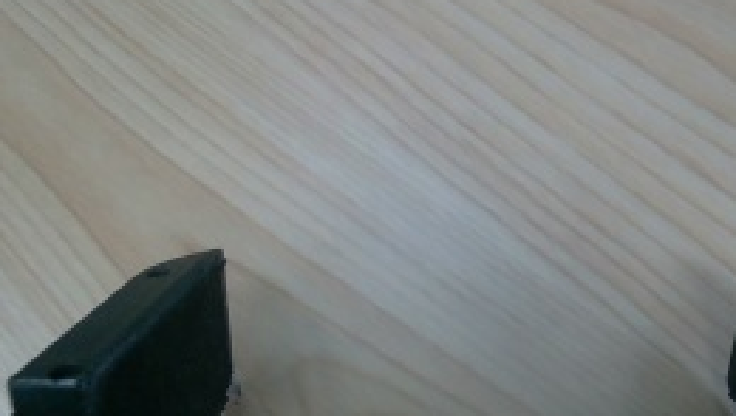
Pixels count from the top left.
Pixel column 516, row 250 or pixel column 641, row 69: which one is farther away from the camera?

pixel column 641, row 69

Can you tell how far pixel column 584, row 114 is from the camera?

13.5 cm

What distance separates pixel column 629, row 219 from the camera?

11.9 cm

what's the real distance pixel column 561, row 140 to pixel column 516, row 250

3.0 cm

